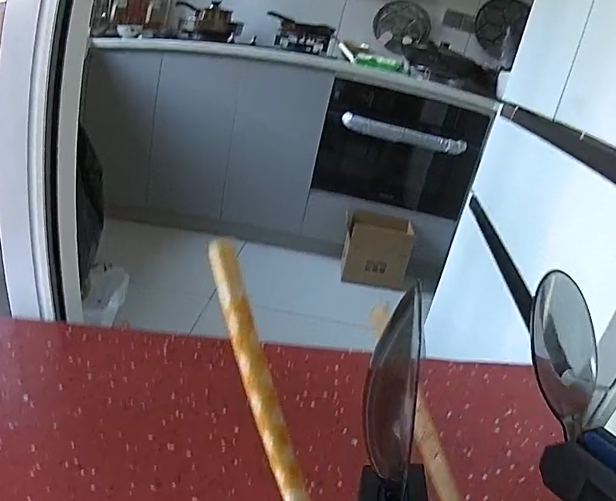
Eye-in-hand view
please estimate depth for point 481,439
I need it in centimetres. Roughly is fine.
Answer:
about 37 cm
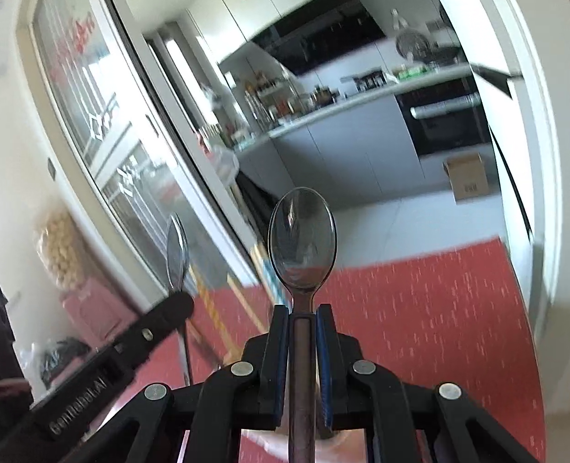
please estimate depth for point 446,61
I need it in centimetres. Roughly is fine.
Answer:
about 129 cm
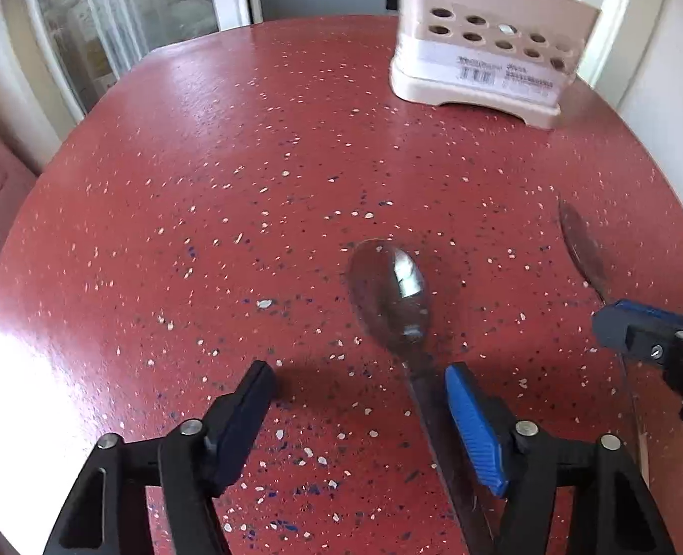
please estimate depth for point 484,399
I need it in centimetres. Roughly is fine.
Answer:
about 8 cm
